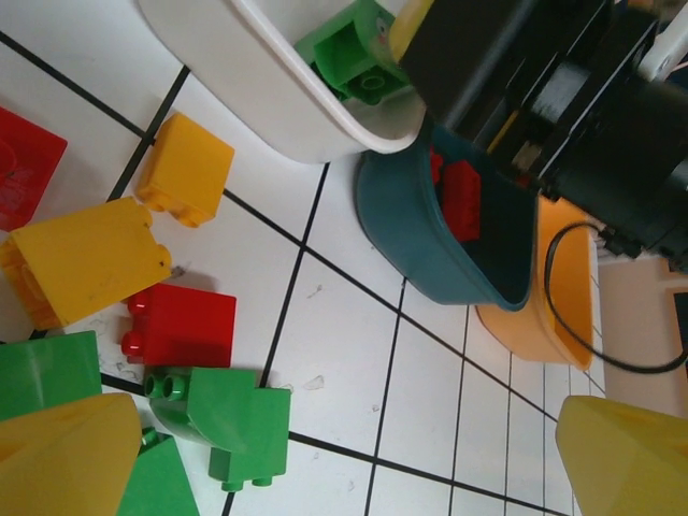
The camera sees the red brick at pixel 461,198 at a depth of 364 mm.
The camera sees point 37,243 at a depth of 125 mm.
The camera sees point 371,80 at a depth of 241 mm.
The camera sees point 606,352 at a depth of 788 mm.
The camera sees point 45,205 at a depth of 155 mm.
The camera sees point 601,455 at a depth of 79 mm.
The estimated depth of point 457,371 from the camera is 357 mm.
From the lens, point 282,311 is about 230 mm away.
